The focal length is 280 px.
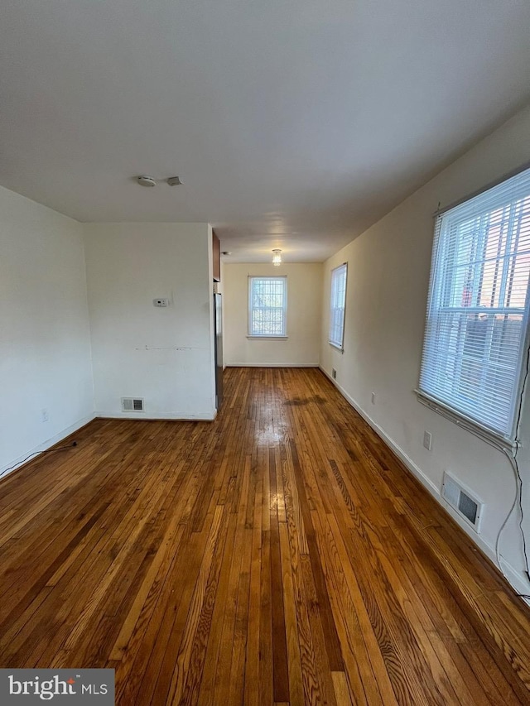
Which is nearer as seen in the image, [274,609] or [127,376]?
[274,609]

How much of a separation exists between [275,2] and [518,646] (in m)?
2.73

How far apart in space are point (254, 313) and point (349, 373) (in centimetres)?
307

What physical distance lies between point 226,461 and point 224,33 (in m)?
2.84

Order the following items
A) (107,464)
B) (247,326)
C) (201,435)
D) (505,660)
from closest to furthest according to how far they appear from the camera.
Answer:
(505,660) < (107,464) < (201,435) < (247,326)

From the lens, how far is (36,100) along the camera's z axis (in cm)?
138

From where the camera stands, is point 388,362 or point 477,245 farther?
point 388,362

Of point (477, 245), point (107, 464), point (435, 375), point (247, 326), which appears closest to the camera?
point (477, 245)

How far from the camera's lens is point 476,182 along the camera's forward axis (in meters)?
1.79

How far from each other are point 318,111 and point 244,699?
263 cm

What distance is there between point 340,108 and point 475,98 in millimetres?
643

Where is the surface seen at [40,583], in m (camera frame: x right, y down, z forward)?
(-1.20, 1.23, 1.48)

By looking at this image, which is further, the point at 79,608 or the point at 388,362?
the point at 388,362

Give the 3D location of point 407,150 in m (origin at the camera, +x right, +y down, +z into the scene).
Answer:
(0.93, -1.32, 1.81)

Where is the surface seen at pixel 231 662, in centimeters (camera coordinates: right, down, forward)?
(-14, 129, 116)

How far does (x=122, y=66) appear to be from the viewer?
1.19 m

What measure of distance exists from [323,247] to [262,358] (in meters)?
3.09

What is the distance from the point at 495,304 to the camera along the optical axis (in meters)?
1.65

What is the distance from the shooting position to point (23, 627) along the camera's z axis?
4.16 ft

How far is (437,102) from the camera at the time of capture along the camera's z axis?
1386 millimetres

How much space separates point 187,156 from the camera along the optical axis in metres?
1.89

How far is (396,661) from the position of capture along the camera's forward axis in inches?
45.8

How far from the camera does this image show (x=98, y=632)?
4.11 ft
